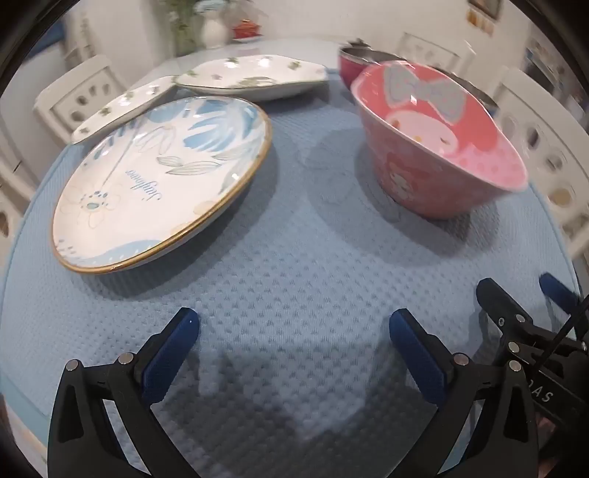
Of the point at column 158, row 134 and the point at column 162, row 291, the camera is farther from the point at column 158, row 134.
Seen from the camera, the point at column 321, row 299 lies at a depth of 11.6 centimeters.
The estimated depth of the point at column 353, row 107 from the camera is 21.1 centimeters.
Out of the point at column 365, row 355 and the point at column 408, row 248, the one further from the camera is the point at column 408, row 248.
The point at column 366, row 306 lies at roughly 11.4 centimeters from the camera.
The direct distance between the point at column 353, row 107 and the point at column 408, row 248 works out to 17.5 centimeters.
